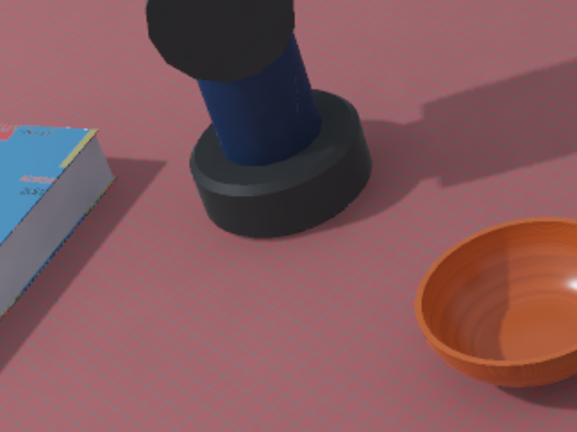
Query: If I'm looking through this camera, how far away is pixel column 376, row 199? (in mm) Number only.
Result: 834
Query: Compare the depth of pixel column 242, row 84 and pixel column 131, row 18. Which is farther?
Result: pixel column 131, row 18
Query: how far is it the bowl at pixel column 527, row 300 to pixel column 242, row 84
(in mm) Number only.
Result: 179
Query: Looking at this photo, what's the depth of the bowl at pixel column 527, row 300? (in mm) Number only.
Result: 733
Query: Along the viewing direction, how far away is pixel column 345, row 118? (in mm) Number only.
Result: 837
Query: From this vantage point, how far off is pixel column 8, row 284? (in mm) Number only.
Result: 845
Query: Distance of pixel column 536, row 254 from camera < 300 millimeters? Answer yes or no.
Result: No.
